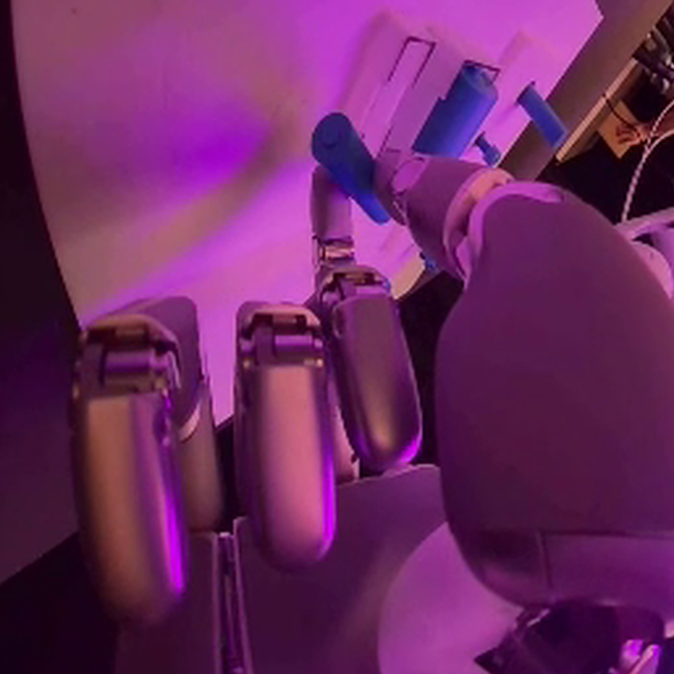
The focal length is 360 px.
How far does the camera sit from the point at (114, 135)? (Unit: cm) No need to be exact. 8 centimetres
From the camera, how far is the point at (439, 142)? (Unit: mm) 143 millimetres
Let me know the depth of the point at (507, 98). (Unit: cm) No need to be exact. 20 centimetres
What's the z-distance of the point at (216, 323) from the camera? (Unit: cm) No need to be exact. 19 centimetres
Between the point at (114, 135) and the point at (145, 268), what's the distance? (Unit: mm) 52 millimetres
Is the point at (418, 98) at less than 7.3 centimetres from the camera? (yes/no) No
